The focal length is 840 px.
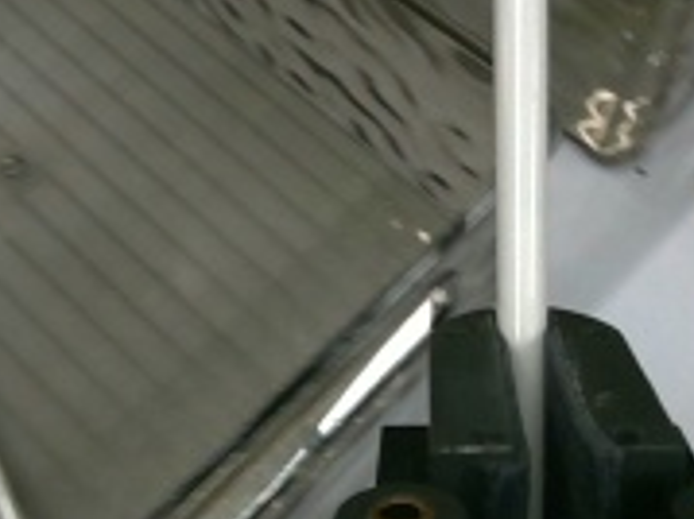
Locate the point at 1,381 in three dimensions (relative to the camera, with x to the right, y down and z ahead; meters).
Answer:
(-0.090, 0.033, 0.231)

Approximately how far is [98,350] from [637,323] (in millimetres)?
146

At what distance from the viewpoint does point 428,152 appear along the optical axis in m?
0.222

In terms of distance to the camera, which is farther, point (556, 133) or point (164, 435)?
point (556, 133)

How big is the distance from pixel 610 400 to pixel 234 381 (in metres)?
0.159

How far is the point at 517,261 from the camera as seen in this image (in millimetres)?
85

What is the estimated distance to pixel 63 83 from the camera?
269 millimetres

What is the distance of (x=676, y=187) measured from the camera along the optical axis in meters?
0.239

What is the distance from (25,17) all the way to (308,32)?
0.106 metres

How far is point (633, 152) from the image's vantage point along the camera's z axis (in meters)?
0.236

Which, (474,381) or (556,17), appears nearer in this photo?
(474,381)

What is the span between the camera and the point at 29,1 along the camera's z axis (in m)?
0.283

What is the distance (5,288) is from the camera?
242mm

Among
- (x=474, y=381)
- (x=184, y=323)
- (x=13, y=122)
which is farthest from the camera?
(x=13, y=122)

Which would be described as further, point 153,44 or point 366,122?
point 153,44

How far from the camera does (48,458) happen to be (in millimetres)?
221

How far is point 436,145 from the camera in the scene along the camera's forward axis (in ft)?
0.704

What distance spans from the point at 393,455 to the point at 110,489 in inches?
5.88

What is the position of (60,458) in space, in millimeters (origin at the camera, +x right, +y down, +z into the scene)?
(-72, 51, 221)

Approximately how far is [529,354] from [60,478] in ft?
0.549

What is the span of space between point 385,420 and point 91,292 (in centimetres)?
8.9

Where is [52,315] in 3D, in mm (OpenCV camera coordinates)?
(-78, 16, 238)

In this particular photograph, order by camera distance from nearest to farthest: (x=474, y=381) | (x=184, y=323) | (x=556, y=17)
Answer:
(x=474, y=381), (x=556, y=17), (x=184, y=323)
